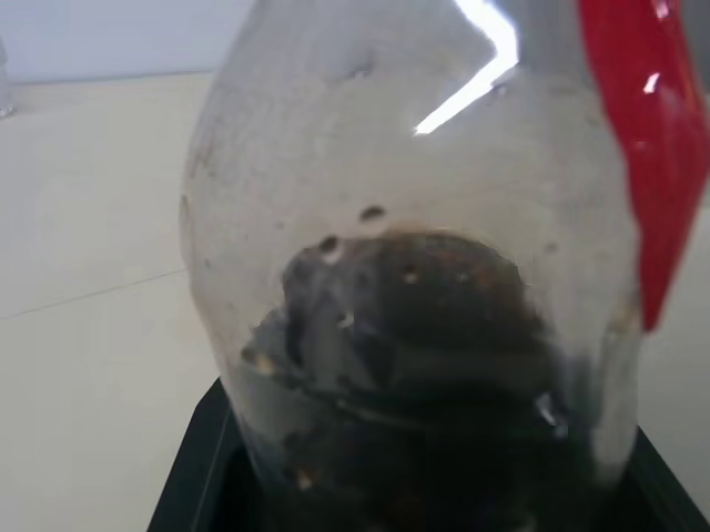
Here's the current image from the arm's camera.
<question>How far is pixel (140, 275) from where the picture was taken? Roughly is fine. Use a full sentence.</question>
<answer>The range from the camera to pixel (140, 275) is 21 cm.</answer>
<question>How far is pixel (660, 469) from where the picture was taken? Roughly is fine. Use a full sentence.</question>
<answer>The range from the camera to pixel (660, 469) is 6 cm.</answer>
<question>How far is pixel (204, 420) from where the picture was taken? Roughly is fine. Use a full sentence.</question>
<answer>The range from the camera to pixel (204, 420) is 7 cm.</answer>
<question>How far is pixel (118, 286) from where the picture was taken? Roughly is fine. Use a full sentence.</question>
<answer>The range from the camera to pixel (118, 286) is 21 cm.</answer>
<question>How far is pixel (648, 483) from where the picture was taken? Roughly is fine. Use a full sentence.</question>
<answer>The range from the camera to pixel (648, 483) is 6 cm.</answer>
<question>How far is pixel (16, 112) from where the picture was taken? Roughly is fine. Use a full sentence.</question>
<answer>The range from the camera to pixel (16, 112) is 40 cm.</answer>
